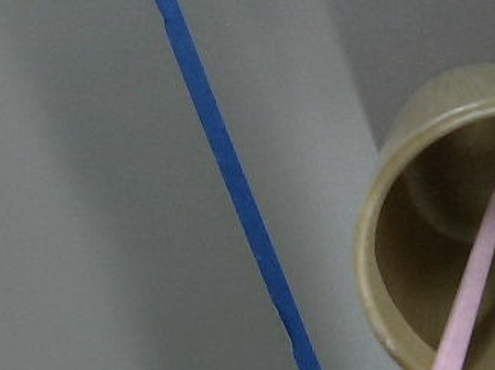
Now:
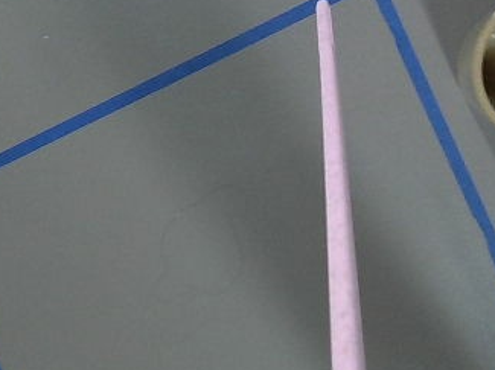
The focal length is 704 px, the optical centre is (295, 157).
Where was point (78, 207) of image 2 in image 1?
out of view
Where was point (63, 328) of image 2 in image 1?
out of view
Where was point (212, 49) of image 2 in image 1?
out of view
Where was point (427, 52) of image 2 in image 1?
[210, 47]
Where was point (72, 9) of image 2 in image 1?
out of view
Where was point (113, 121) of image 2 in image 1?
out of view
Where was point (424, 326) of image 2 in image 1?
out of view
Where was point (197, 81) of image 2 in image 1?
out of view
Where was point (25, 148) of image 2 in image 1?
out of view
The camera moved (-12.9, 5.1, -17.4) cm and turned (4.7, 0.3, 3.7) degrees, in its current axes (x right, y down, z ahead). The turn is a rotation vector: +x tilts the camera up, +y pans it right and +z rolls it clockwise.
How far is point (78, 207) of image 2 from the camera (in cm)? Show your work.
In image 1: out of view, so can't triangulate
Depth ≈ 53.6 cm
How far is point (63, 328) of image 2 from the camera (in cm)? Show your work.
In image 1: out of view, so can't triangulate
Depth ≈ 55.1 cm
